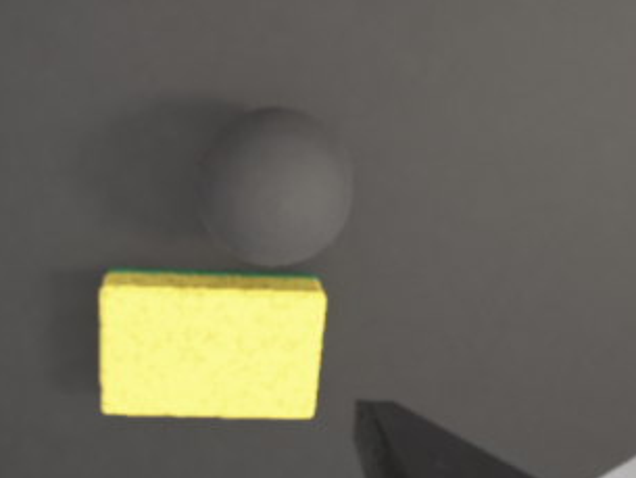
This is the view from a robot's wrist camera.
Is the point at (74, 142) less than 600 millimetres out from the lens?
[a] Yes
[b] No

[a] Yes

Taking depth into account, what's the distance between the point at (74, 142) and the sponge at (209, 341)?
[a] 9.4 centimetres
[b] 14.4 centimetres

[a] 9.4 centimetres

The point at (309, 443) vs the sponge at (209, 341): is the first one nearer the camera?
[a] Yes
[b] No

[b] No

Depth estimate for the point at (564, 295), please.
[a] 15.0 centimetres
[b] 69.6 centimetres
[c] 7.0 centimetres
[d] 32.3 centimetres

[d] 32.3 centimetres

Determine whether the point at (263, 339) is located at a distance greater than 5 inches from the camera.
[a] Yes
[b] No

[a] Yes

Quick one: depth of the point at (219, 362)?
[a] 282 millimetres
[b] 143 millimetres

[a] 282 millimetres

